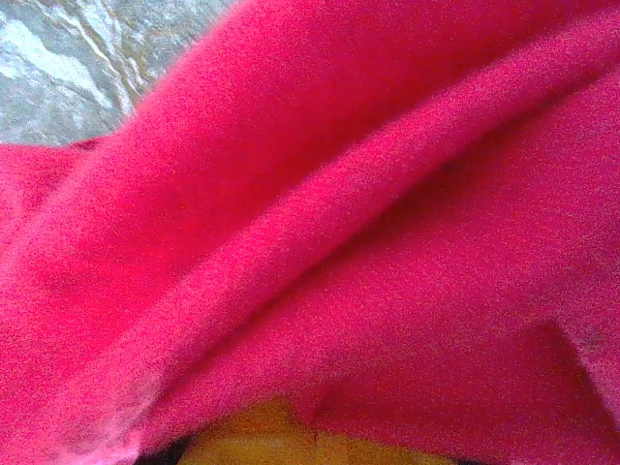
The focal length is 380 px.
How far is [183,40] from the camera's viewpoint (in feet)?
0.423

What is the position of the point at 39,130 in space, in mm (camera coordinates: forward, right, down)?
(171, -124, -47)

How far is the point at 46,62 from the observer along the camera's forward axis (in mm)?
160

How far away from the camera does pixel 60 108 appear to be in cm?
16.2

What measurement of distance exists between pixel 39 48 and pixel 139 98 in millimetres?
61

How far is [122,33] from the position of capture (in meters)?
0.140

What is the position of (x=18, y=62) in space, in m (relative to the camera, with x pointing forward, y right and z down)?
(0.167, -0.131, -0.076)

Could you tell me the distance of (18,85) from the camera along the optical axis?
0.171 m

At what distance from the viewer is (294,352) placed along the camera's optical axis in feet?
0.214

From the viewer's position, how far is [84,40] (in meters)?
0.148

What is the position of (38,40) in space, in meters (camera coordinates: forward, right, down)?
(0.159, -0.116, -0.082)

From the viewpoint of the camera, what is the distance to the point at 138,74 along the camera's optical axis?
0.140m

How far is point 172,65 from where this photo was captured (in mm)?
133
